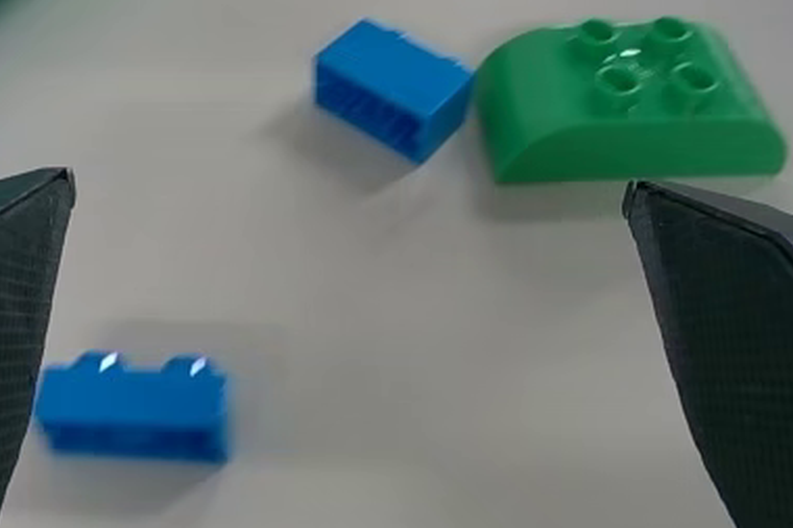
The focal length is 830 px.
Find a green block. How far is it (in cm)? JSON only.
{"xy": [593, 101], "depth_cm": 17.1}
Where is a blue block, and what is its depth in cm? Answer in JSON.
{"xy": [385, 84], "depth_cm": 18.4}
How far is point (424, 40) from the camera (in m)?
0.210
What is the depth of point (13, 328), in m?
0.080
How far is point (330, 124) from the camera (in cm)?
19.3
